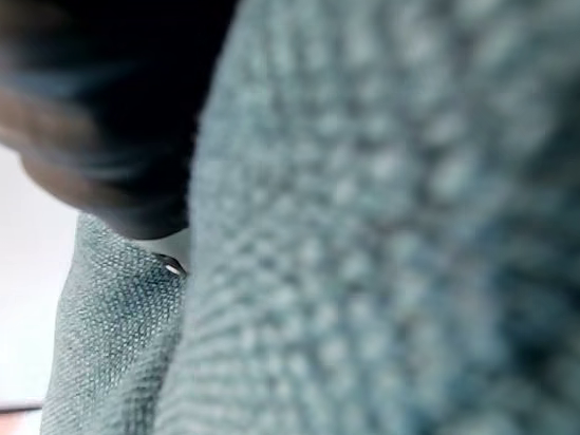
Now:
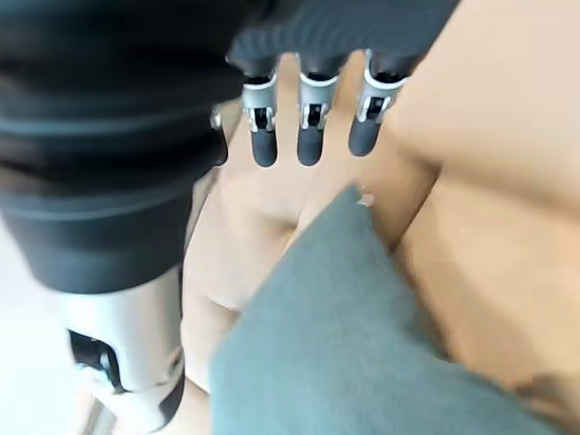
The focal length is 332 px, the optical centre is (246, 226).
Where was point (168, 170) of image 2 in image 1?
on the gripper
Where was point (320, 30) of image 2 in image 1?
moved
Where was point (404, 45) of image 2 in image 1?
moved
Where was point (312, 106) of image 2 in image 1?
moved
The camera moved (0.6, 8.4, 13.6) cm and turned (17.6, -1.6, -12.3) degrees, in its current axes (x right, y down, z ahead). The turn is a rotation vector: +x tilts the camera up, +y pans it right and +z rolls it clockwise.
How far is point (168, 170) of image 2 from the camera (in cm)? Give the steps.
In image 1: it moves with the camera, so can't triangulate
Depth by eye ≈ 5.3 cm
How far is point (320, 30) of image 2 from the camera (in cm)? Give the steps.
In image 1: it moved, so can't triangulate
Depth by eye ≈ 6.2 cm
